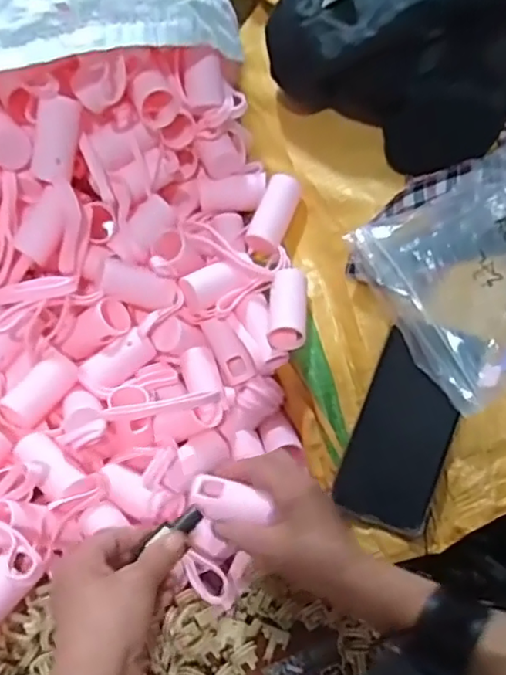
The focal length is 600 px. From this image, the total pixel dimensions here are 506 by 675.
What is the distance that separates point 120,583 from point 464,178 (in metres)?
0.407

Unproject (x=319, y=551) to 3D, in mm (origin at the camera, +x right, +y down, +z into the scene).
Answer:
(44, 140, 366)

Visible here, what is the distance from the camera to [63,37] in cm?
46.3

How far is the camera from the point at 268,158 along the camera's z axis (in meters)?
0.622

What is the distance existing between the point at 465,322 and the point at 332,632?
262 millimetres

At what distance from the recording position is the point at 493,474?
0.434 metres

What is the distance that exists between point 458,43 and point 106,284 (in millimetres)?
310

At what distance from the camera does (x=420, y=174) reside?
0.532 metres

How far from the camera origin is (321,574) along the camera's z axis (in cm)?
36.0

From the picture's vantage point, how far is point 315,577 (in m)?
0.361

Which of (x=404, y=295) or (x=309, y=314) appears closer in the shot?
(x=404, y=295)

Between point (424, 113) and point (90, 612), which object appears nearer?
point (90, 612)

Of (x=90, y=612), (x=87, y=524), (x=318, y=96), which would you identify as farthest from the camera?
(x=318, y=96)

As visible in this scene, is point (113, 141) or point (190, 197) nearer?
point (113, 141)

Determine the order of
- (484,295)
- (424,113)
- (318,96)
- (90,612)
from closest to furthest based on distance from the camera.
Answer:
(90,612)
(484,295)
(424,113)
(318,96)

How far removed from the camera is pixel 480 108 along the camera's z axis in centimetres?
48.3

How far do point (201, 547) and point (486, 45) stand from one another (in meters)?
0.412

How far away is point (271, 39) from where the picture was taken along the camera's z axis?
583 millimetres

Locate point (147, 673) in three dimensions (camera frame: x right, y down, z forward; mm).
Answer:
(-71, 226, 363)

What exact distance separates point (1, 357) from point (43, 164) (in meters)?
0.155

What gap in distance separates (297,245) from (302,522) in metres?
0.273

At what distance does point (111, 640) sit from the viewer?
27.6 centimetres

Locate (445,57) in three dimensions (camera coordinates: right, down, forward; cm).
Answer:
(14.0, -19.4, 48.6)
